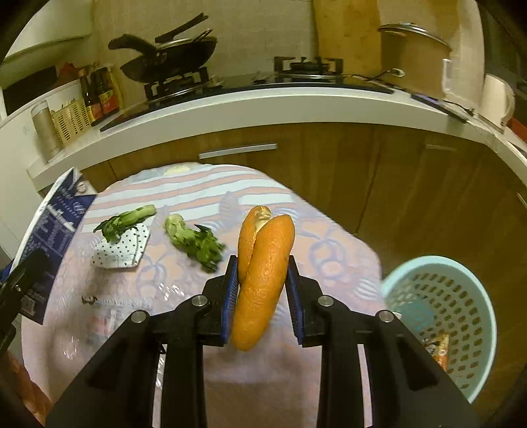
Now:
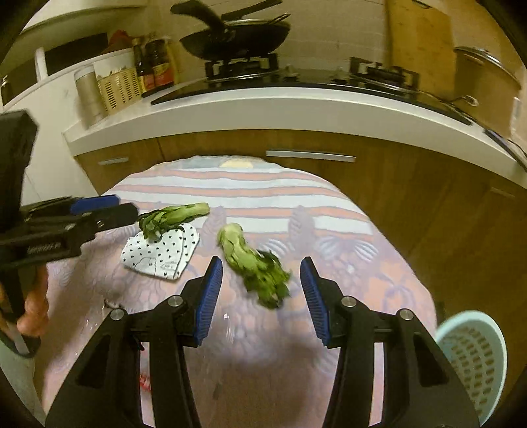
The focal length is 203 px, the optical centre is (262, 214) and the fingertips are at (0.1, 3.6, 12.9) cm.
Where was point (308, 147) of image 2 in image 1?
[235, 144]
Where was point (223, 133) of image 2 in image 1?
[163, 145]
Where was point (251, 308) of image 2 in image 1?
[194, 277]
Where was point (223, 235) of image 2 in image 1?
[168, 222]
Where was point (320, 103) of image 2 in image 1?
[243, 104]
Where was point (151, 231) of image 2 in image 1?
[111, 233]
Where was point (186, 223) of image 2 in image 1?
[138, 223]
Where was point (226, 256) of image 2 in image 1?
[171, 238]
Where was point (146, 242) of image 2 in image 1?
[109, 245]
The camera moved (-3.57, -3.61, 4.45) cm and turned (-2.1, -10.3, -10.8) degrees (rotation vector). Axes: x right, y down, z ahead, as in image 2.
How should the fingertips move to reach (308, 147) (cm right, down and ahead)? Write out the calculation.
Match in image 1: (235, 144)
Lens distortion: too large to triangulate
Depth: about 31.0 cm
Right of the camera: about 7.3 cm
Down from the camera: about -10.8 cm
Offset = (right, down, depth) - fingertips = (7.3, -10.8, 31.0) - (0.1, 3.6, 12.9) = (7.2, -14.4, 18.1) cm
If I closed now, would that point be between the fingertips? no
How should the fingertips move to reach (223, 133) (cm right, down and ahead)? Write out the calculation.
Match in image 1: (163, 145)
Lens distortion: too large to triangulate
Depth: about 32.0 cm
Right of the camera: about -6.6 cm
Down from the camera: about -13.7 cm
Offset = (right, down, depth) - fingertips = (-6.6, -13.7, 32.0) - (0.1, 3.6, 12.9) = (-6.7, -17.3, 19.1) cm
If I closed now, would that point be between the fingertips? no
